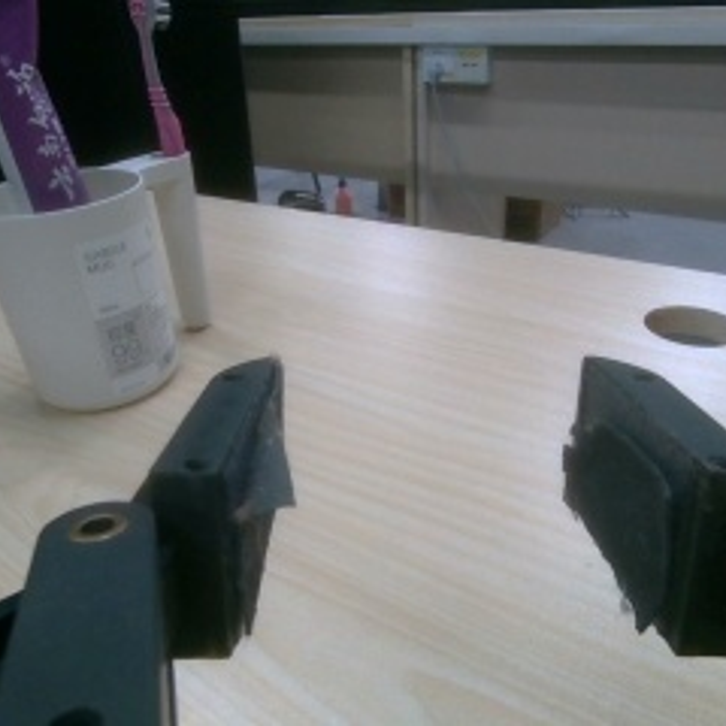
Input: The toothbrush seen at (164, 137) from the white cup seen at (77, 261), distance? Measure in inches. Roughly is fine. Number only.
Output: 4
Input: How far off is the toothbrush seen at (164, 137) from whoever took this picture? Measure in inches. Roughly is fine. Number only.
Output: 13
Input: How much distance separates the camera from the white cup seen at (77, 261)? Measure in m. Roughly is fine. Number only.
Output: 0.27
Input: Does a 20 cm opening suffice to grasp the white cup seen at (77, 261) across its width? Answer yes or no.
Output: yes
